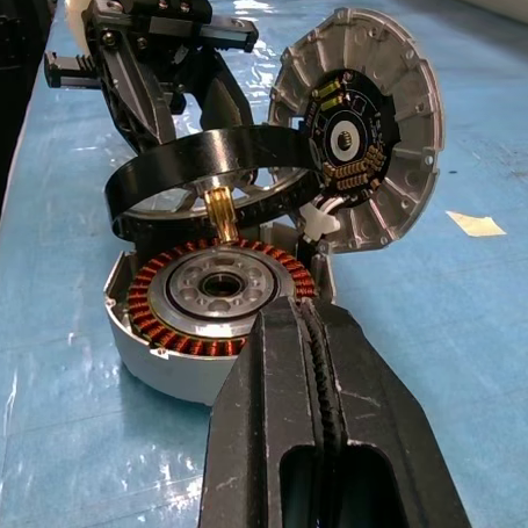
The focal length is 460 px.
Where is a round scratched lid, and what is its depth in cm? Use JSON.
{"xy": [356, 85], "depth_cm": 16.6}
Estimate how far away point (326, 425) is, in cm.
6.5
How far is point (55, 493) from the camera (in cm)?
15.3
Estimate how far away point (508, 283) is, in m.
0.238
